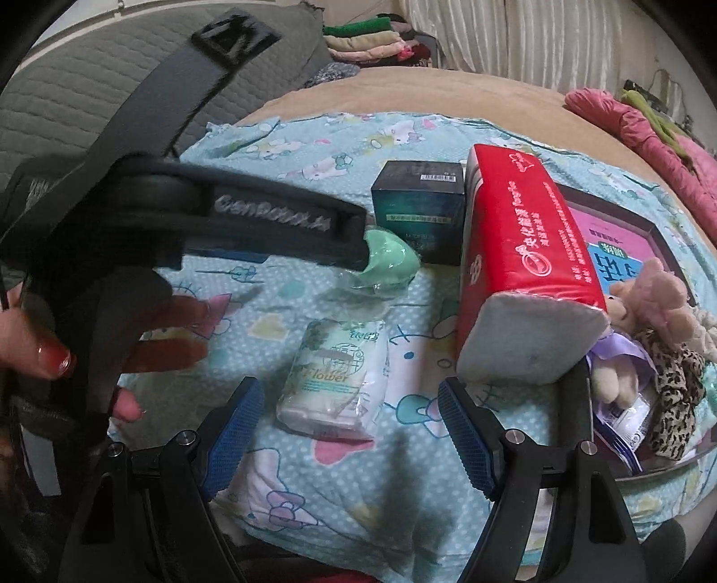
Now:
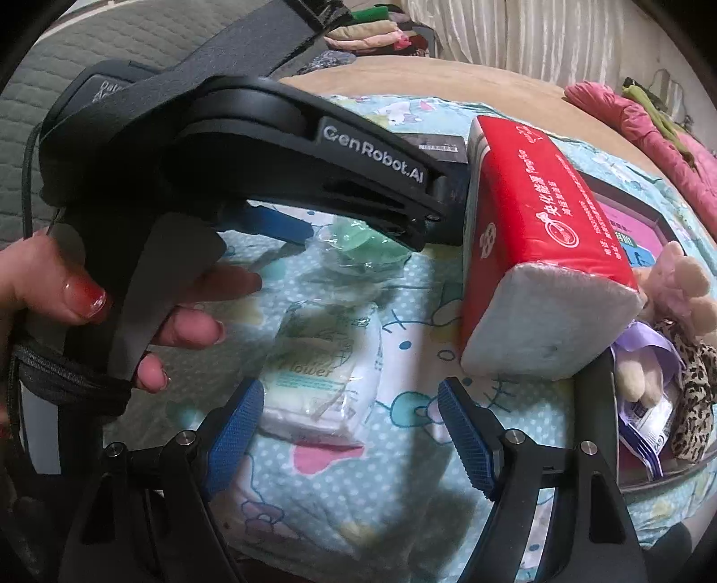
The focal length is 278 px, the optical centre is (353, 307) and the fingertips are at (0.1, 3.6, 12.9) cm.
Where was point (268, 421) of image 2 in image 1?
[293, 419]
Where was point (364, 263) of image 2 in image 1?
[374, 285]
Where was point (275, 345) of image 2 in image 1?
[299, 356]
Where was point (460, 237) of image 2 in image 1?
[459, 259]
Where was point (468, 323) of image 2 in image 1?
[461, 337]
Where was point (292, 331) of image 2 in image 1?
[313, 344]
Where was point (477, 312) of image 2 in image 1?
[466, 329]
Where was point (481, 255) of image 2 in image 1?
[471, 281]
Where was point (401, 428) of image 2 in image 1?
[405, 424]
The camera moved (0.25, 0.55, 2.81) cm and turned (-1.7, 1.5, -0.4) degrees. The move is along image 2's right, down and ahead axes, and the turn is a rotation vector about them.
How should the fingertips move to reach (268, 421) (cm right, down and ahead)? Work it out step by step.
Match in image 1: (293, 419)
Lens distortion: too large to triangulate
Depth ≈ 12.0 cm
Right of the camera ≈ -4.1 cm
Down from the camera ≈ 5.5 cm
Offset = (right, down, depth) - fingertips = (-4.1, 5.5, 12.0) - (0.1, 3.6, 12.9) = (-4.2, 1.9, -0.9) cm
Between the fingers? maybe
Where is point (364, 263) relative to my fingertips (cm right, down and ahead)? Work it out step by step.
Match in image 1: (374, 285)
Lens distortion: small
With the camera's turn undone = (374, 285) rotated by (1.7, -1.5, 0.4) degrees = (367, 277)
Disparity in y = 277 - 263 = 14 px
Pixels from centre = 277 - 307 = -30 px
Depth = (focal length × move down - pixels from centre × move ahead) / disparity = (278 × 0.55 - (-30) × 2.81) / 14 = (152.9 - (-84.3)) / 14 = 237.2 / 14 = 16.9 cm
Right of the camera = (x - centre x) × depth / focal length = (364 - 353) × 16.9 / 278 = 0.7 cm
Down from the camera = (y - centre y) × depth / focal length = (263 - 307) × 16.9 / 278 = -2.7 cm
Offset = (right, down, depth) - fingertips = (0.7, -2.7, 16.9) - (0.1, 3.6, 12.9) = (0.6, -6.3, 4.0) cm
Between the fingers? no
